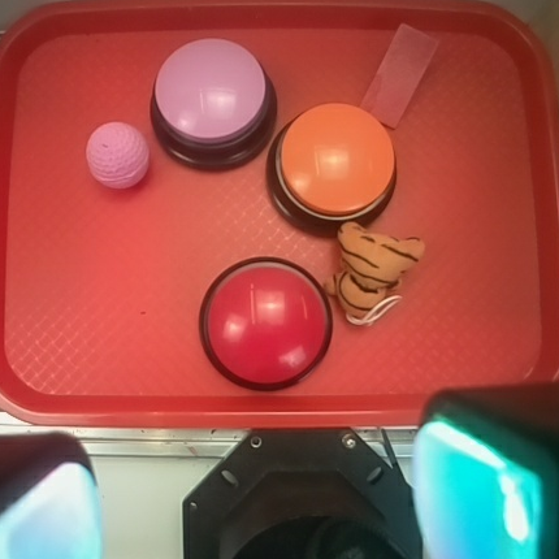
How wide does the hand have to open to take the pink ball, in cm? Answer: 3.9 centimetres
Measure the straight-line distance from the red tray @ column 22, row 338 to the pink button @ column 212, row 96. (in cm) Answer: 20.3 centimetres
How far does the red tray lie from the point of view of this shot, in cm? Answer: 28.7 centimetres
